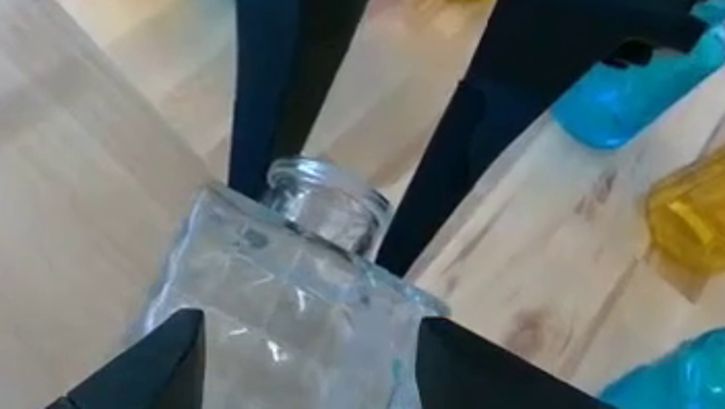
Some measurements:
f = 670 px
(1) Not the pixel distance, the real one: how far is the spot at x=259, y=164 from the spot at x=184, y=127? Use centimetres. No need to be exact. Write numbers in words.
Solution: Twenty-three centimetres
(2) Which is nearest the camera out of the spot at x=259, y=164 and the spot at x=566, y=205?
Solution: The spot at x=259, y=164
(3) Between the spot at x=184, y=127 and the spot at x=418, y=335, which is further from where the shot was taken?
Solution: The spot at x=184, y=127
(4) So how far away from us is the spot at x=104, y=381 in this picture? Use centimetres. No need to be exact. Write numbers in words.
Solution: Seven centimetres
(5) Tell me the distance from the camera to the spot at x=471, y=343. Use centimetres. No need to be exact. Write numbers in words.
Solution: Ten centimetres
(6) So how far away from us is the spot at x=174, y=323 in this picture? Use centimetres. No need to be exact. Write numbers in words.
Solution: Ten centimetres
